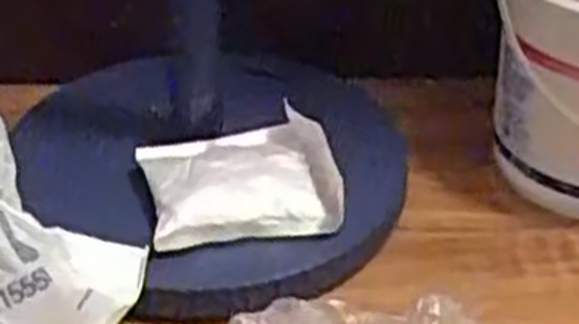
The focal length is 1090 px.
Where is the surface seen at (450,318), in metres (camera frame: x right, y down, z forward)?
(0.097, 0.095, 0.669)

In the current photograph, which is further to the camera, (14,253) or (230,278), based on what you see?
(230,278)

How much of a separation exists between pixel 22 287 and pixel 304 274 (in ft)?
0.661

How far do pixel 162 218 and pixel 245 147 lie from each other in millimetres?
102

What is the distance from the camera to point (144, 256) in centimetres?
71.8

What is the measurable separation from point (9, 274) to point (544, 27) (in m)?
0.394

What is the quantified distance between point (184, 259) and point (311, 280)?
0.089m

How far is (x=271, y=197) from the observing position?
0.757 metres

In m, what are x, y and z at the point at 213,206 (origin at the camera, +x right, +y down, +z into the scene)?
(-0.051, 0.030, 0.737)

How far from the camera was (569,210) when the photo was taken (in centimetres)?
83.4

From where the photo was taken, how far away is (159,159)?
0.767 meters

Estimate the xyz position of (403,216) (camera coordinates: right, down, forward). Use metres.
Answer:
(0.084, 0.041, 0.815)

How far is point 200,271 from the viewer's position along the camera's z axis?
0.728 metres

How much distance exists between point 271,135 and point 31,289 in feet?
0.766

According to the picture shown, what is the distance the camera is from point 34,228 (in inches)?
26.84

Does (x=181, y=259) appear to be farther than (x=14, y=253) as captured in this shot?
Yes

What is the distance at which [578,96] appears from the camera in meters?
0.781

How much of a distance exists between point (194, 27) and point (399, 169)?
191 mm

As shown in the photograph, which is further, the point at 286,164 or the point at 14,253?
the point at 286,164

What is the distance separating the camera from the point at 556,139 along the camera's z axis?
810mm

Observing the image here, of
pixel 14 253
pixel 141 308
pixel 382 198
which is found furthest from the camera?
pixel 382 198

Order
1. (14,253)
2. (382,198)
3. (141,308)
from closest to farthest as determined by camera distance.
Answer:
1. (14,253)
2. (141,308)
3. (382,198)

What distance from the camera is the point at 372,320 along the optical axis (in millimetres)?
669
